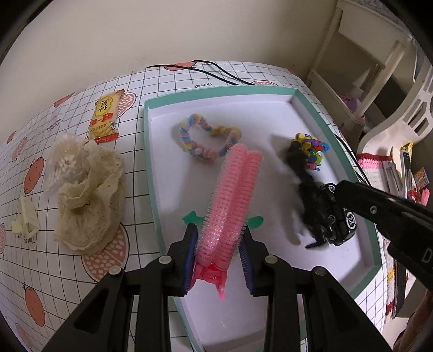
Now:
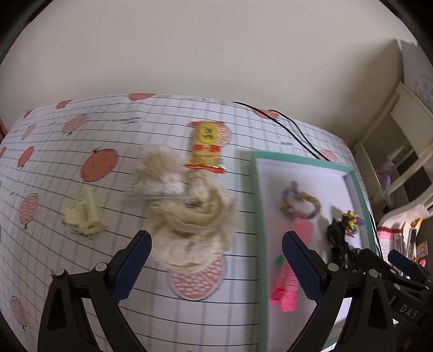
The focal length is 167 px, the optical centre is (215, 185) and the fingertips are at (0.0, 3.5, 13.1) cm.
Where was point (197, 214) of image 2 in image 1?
[77, 185]
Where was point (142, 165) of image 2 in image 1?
[51, 160]
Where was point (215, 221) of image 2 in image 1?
[85, 187]
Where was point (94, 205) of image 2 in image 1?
[25, 211]
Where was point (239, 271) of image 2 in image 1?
[141, 243]
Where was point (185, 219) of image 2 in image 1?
[70, 195]
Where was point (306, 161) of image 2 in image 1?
[223, 92]
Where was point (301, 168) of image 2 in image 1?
[218, 102]
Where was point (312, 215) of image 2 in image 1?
[226, 148]
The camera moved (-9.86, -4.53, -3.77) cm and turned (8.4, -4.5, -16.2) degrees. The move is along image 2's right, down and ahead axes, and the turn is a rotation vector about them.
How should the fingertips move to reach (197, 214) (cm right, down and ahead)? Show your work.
Match in image 1: (77, 185)
Lens distortion: too large to triangulate
Depth ≈ 16.6 cm
Right of the camera = (x − centre x) × depth ÷ focal length = (197 − 215) × 16.6 ÷ 167 = -1.8 cm
Down from the camera = (y − centre y) × depth ÷ focal length = (214 − 185) × 16.6 ÷ 167 = 2.9 cm
From the fingertips = (right, down, depth) − fingertips = (-1.8, 2.9, 16.6) − (0.0, 3.5, 13.1) = (-1.8, -0.6, 3.5) cm
If I closed now, would that point be between the fingertips? no
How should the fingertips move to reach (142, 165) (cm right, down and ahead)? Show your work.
Match in image 1: (51, 160)
Lens distortion: too large to triangulate
Depth ≈ 19.9 cm
Right of the camera ≈ -9.5 cm
Down from the camera ≈ -2.5 cm
From the fingertips = (right, down, depth) − fingertips = (-9.5, -2.5, 19.9) − (0.0, 3.5, 13.1) = (-9.5, -6.0, 6.8) cm
If I closed now, would that point be between the fingertips? no
